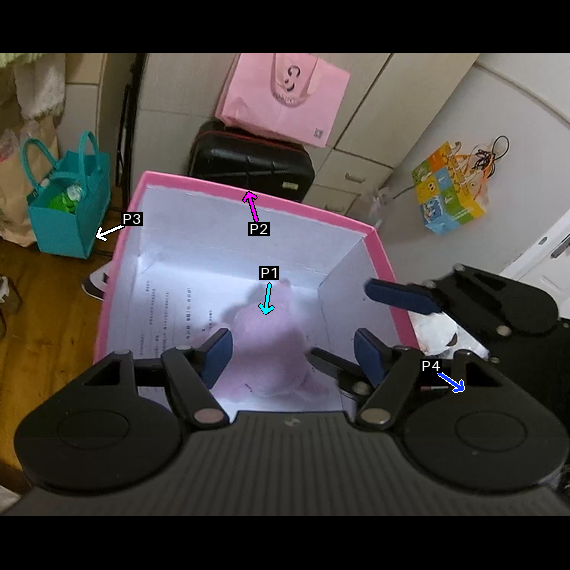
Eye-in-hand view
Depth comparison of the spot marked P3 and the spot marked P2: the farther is the spot marked P3.
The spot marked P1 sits 24.2 cm from the camera.
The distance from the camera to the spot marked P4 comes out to 6.6 cm.
